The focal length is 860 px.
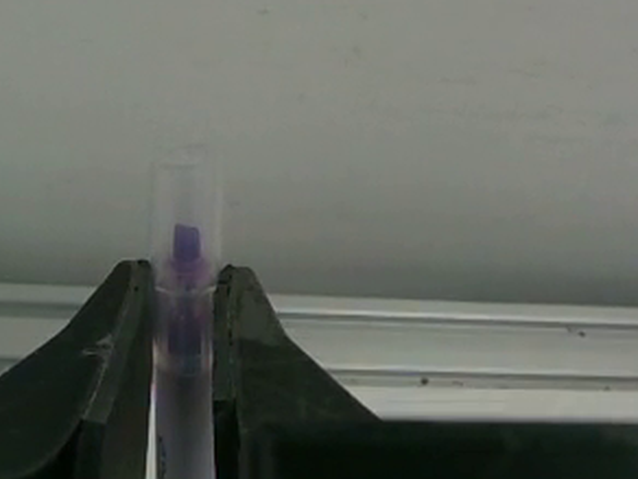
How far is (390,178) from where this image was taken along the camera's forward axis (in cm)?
39.3

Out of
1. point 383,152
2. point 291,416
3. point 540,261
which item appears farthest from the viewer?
point 540,261

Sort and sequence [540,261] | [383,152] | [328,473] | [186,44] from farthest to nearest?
[540,261] → [383,152] → [186,44] → [328,473]

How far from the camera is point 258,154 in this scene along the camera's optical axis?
373mm

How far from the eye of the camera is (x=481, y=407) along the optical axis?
0.38 meters

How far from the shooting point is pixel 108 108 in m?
0.34

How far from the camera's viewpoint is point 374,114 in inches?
14.31

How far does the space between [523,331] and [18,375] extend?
1.209 feet

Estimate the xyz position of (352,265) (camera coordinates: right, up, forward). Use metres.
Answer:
(0.016, -0.013, 0.435)

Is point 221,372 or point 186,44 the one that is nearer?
point 221,372

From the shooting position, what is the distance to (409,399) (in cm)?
37.4

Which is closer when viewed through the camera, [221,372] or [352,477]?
[352,477]

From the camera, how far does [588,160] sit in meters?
0.40

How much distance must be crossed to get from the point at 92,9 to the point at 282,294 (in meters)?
0.19

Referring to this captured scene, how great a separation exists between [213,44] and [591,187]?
192 mm

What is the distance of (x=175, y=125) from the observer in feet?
1.17

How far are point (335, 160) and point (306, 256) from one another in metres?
0.06

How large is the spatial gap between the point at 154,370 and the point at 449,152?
26.1 cm

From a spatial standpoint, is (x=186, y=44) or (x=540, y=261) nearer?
(x=186, y=44)

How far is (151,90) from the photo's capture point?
0.34m

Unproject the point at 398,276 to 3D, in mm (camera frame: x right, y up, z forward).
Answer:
(39, -18, 444)

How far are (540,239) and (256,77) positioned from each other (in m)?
0.17

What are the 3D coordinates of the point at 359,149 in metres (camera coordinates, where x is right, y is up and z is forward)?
(0.017, 0.040, 0.378)
